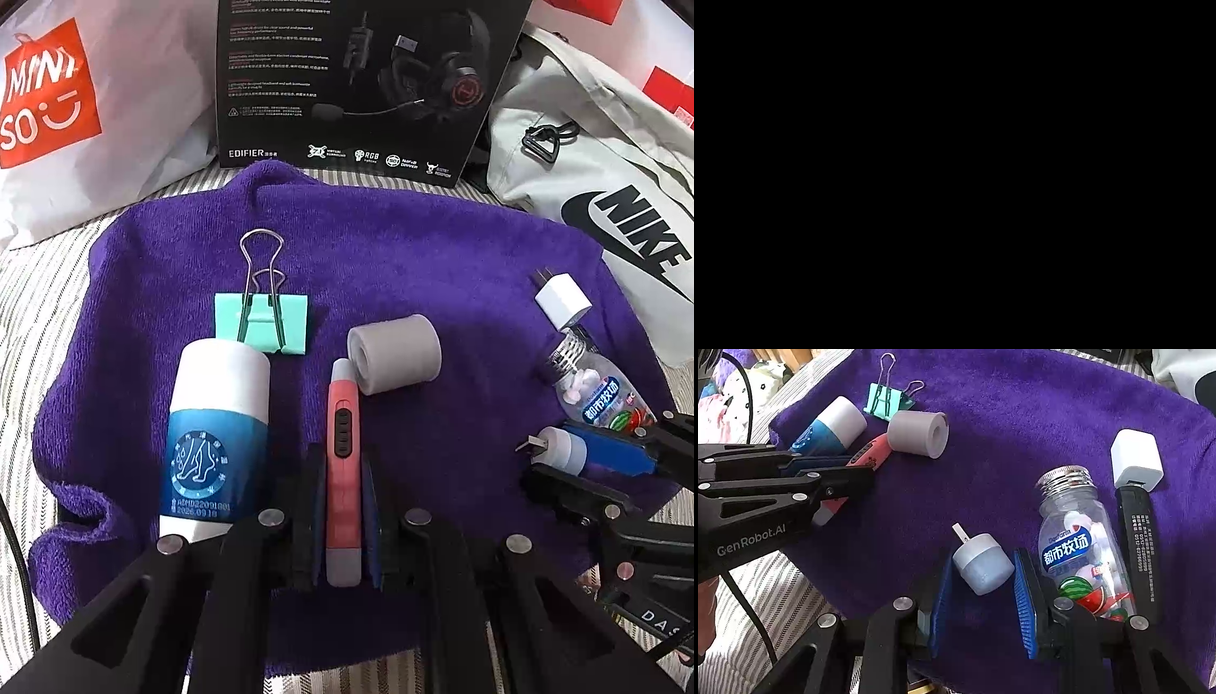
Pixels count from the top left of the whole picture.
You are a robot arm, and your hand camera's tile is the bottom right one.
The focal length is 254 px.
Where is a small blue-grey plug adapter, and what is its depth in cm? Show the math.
Pixel: (984, 566)
Edges: (958, 571), (995, 541)
Size in the image = sqrt((995 - 958)^2 + (571 - 541)^2) = 48 px
Physical size ≈ 2.2 cm
Depth = focal length * physical size / size in the image = 254 * 2.2 / 48 = 11.6 cm
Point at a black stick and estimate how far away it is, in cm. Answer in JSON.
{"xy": [1139, 532], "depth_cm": 11.4}
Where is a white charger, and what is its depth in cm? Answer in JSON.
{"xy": [1137, 459], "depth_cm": 12.1}
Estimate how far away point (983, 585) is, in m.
0.106
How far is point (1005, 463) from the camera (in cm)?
15.6
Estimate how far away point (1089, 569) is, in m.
0.088
